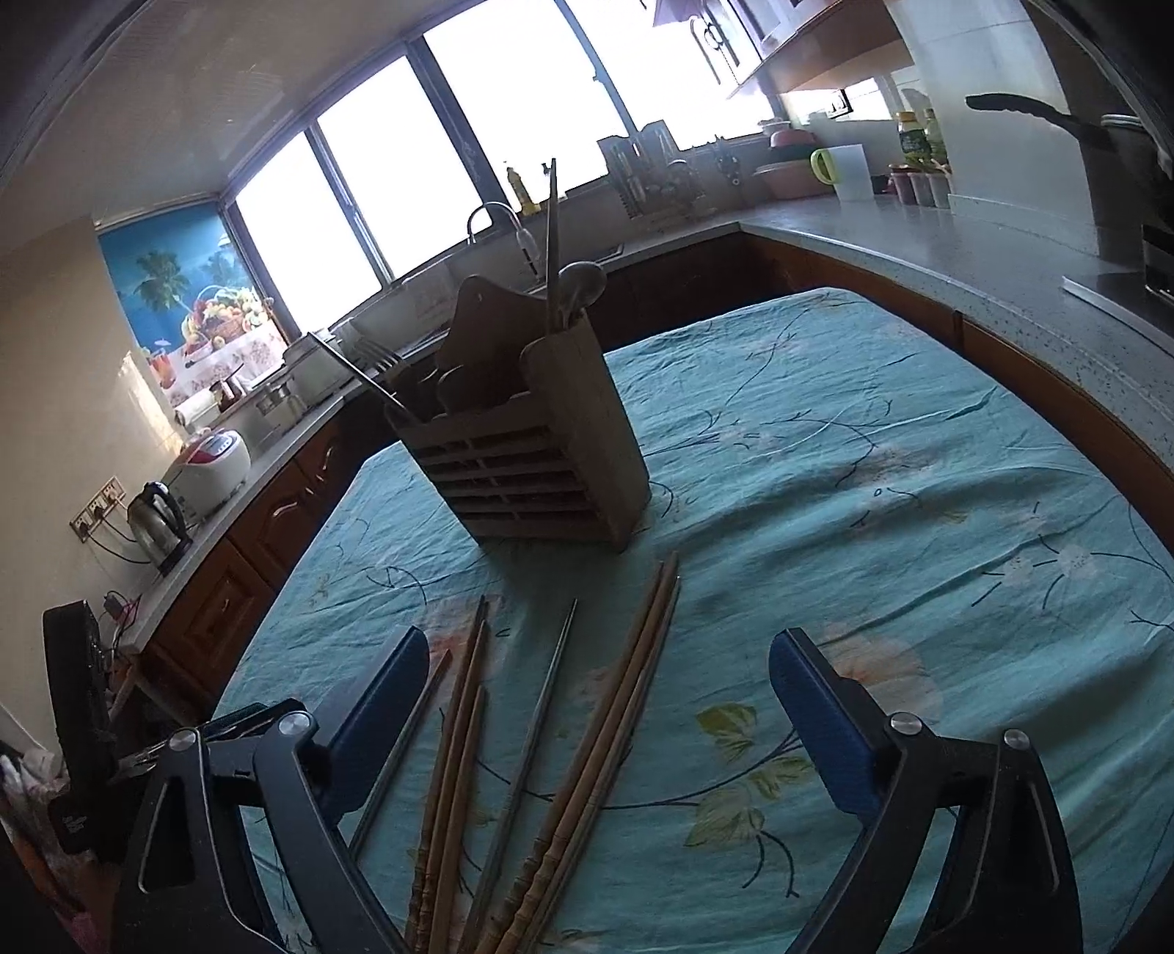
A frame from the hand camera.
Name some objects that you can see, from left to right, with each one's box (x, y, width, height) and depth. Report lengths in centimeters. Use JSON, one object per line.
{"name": "wooden chopstick", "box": [349, 649, 103, 213], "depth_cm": 20.4}
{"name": "wooden utensil holder", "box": [399, 318, 250, 232], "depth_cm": 25.2}
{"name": "wooden chopstick", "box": [416, 616, 72, 338], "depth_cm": 22.0}
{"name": "wooden chopstick", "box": [519, 577, 161, 377], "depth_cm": 14.6}
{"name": "wooden chopstick", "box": [546, 158, 17, 177], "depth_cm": 23.8}

